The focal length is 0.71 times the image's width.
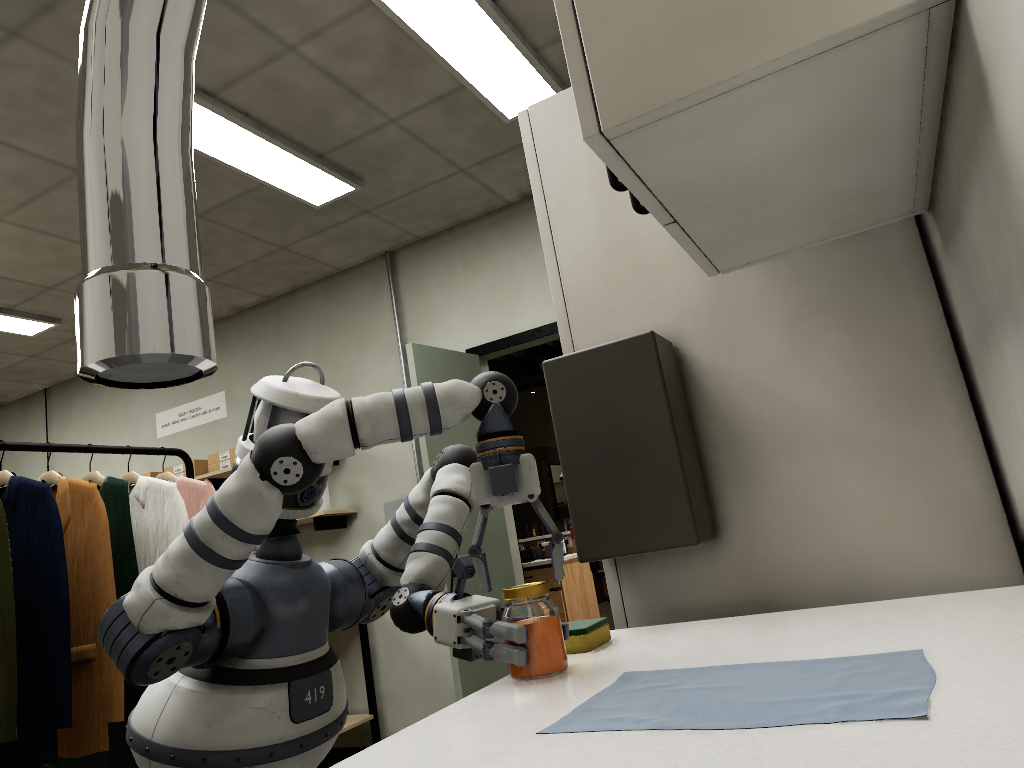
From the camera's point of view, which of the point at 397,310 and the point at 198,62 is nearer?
the point at 198,62

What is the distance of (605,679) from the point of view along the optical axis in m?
0.800

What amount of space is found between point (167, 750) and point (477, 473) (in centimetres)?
56.8

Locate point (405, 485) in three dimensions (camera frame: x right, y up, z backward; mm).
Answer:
(-612, -583, -4221)

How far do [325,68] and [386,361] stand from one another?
1.939 m

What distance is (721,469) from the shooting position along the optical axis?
1207 mm

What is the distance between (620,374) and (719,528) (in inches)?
11.84

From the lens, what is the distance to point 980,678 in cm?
56.4

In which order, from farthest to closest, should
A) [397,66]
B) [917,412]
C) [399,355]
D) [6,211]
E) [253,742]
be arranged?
[399,355] → [6,211] → [397,66] → [917,412] → [253,742]

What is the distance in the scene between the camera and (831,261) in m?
1.165

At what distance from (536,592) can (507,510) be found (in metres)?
3.110

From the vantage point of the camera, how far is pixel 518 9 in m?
2.620

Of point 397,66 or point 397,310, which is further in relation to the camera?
point 397,310

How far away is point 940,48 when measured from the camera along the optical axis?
24.96 inches

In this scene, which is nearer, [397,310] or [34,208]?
[34,208]

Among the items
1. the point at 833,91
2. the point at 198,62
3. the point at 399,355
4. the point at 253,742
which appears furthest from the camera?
the point at 399,355

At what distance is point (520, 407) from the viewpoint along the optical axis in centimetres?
1192.8

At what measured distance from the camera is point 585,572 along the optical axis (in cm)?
595.4

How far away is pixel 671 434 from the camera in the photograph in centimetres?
113.0

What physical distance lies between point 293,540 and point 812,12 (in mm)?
965

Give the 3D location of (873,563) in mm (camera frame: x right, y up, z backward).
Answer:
(537, -267, -1091)

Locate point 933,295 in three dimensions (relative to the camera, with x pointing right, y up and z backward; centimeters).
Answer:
(62.8, 13.2, -109.4)

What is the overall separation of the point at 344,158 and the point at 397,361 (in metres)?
1.330
